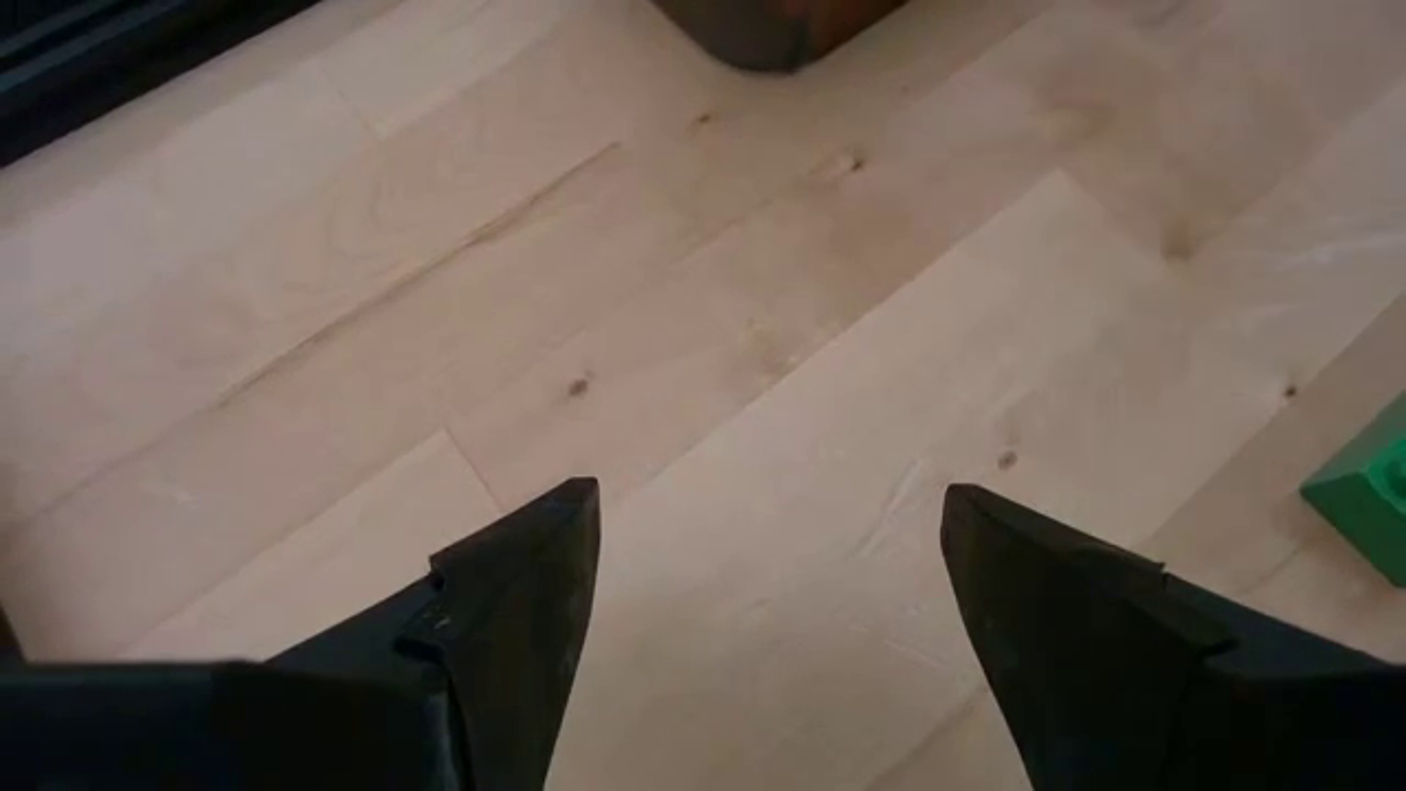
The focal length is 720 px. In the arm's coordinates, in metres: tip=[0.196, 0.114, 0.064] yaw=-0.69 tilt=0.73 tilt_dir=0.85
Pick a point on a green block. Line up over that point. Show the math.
Green block: pixel (1354, 491)
Where the gripper would land: (741, 592)
Offset right in the image ≈ 0.156 m
Offset up in the image ≈ 0.023 m
Image right, in the arm's axes = (cos(yaw), sin(yaw)) = (cos(-0.69), sin(-0.69)) = (0.771, -0.637)
Image up, in the arm's axes = (-sin(yaw), cos(yaw)) = (0.637, 0.771)
Move = offset right · image right + offset up · image up = 0.156 · (0.771, -0.637) + 0.023 · (0.637, 0.771) = (0.135, -0.082) m
Target = tip + move = (0.196, 0.114) + (0.135, -0.082) = (0.331, 0.032) m
Length of the move = √(0.135² + (-0.082)²) = 0.158 m
Lined up before moving (within 0.02 m)? 0.158 ≥ 0.02, so no
